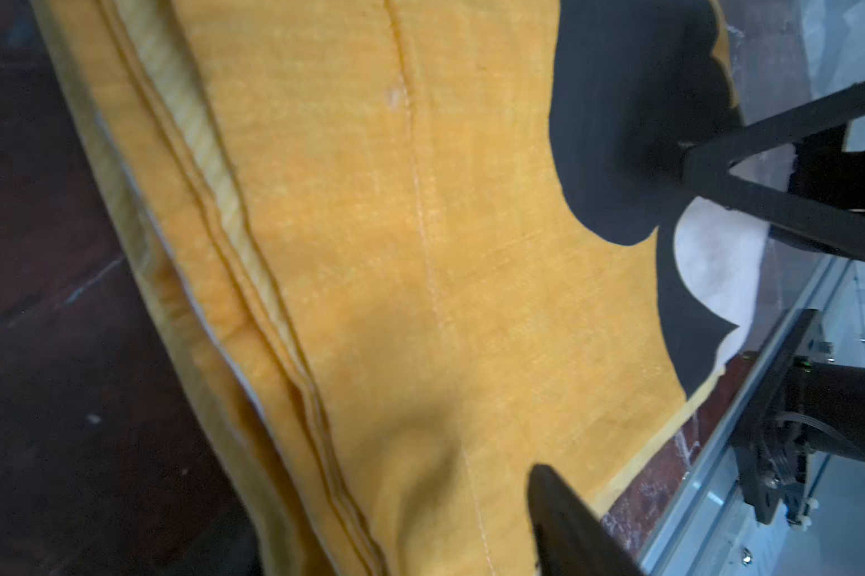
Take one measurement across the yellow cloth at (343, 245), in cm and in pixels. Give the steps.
True size ~ 12.6 cm
Edges: (152, 316), (554, 169)
Size in the image = sqrt((554 - 152)**2 + (316 - 169)**2) = 428 px
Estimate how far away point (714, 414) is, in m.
0.245
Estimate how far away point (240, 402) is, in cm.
8.5
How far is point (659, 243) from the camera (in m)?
0.186
